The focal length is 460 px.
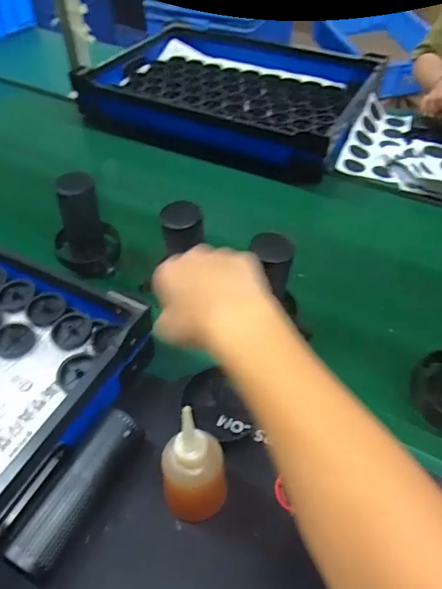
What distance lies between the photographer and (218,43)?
1.350 metres

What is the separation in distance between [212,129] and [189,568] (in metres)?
0.863

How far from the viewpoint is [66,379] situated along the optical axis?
55.0 centimetres

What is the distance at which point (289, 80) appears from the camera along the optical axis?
1203 millimetres

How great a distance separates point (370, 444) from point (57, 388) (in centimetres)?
40.9

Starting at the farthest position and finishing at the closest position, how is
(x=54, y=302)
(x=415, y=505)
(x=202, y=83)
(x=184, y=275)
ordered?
1. (x=202, y=83)
2. (x=54, y=302)
3. (x=184, y=275)
4. (x=415, y=505)

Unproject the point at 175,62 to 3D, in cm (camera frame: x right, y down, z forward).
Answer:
(-12.9, -65.8, 129.5)

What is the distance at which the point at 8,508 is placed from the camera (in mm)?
437

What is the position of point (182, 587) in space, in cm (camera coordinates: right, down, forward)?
(-3.7, 28.0, 43.7)

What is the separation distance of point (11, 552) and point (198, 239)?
0.384m

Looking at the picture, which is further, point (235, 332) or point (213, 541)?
point (213, 541)

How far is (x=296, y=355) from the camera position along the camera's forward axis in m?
0.280

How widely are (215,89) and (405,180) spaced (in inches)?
21.69

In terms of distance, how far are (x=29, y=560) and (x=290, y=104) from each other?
1.036 m

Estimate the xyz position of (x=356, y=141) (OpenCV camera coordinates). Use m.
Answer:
(0.298, -0.337, 1.008)

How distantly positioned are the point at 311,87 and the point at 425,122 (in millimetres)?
295

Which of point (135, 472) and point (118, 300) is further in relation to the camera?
point (118, 300)

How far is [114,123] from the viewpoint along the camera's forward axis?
3.772 feet

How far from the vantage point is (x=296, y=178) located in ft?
3.089

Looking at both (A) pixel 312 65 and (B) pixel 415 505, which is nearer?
(B) pixel 415 505

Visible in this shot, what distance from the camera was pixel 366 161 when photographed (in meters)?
0.982

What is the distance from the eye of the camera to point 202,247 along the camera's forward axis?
366 mm

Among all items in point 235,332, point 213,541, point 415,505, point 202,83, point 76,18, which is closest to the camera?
point 415,505
